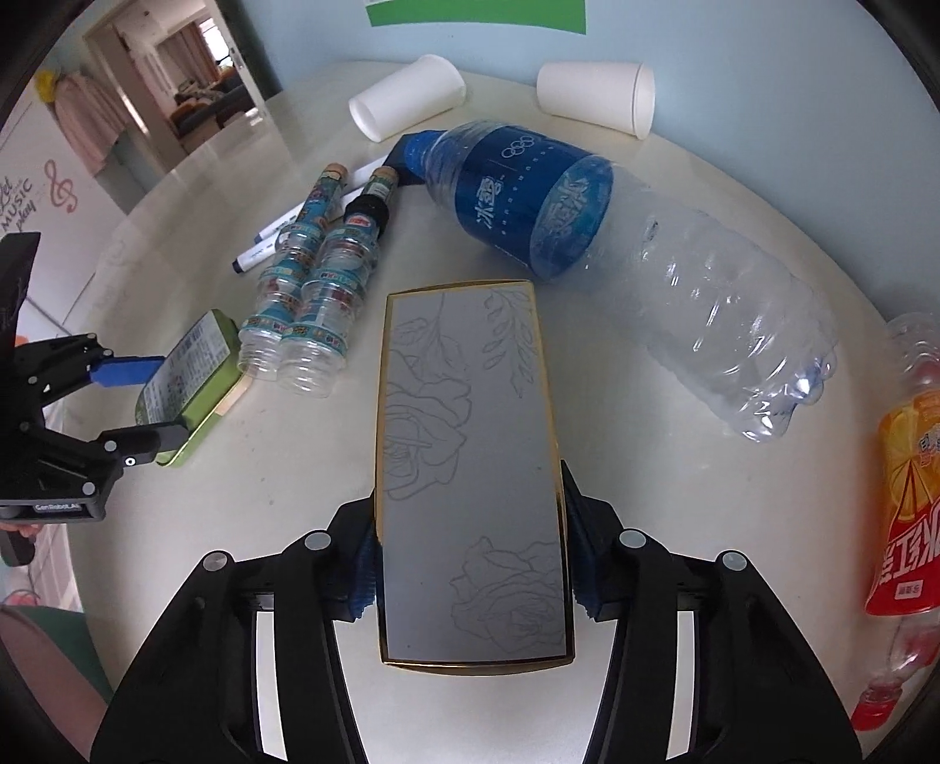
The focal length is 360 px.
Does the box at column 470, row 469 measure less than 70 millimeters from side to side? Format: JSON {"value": true}
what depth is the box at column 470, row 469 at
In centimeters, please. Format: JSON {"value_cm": 8.9}
